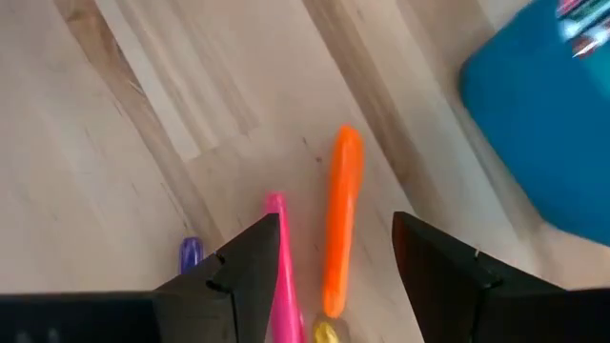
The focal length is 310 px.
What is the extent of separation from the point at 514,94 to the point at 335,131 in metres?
0.078

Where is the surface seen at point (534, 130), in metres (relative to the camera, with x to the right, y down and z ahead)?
(0.094, -0.017, 0.128)

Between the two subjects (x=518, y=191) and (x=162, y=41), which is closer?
(x=162, y=41)

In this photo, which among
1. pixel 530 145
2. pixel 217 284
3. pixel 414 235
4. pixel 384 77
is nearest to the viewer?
pixel 217 284

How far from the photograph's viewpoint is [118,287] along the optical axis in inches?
5.47

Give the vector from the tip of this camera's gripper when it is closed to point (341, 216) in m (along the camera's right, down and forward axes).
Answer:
(0.005, 0.003, 0.036)

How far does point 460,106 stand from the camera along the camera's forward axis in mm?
164

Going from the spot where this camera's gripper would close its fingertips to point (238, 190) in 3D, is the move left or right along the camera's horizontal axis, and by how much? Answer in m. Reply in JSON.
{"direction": "left", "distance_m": 0.044}

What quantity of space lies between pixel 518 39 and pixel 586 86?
0.029 m

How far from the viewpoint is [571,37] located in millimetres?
100

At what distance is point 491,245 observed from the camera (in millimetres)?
164

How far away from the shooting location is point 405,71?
0.528 feet

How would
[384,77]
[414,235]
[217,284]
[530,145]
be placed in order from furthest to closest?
[384,77], [530,145], [414,235], [217,284]

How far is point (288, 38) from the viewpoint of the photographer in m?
0.153

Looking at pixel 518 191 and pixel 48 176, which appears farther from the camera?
pixel 518 191

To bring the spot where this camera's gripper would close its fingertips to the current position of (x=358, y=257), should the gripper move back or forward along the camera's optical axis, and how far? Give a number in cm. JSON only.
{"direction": "forward", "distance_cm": 4.5}

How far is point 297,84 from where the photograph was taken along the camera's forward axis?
15.3 cm

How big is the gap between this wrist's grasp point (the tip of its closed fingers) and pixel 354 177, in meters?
0.043

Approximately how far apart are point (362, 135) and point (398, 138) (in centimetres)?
1.9

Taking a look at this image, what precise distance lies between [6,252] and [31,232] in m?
0.013

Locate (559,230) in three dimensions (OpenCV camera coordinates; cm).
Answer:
(13.9, 3.3, 17.0)

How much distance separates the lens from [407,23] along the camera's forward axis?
0.162 metres

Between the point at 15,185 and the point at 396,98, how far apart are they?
18.2 centimetres

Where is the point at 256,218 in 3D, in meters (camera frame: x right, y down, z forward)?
(-0.025, 0.023, 0.148)

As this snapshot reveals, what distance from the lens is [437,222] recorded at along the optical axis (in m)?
0.161

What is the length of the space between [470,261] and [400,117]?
0.341ft
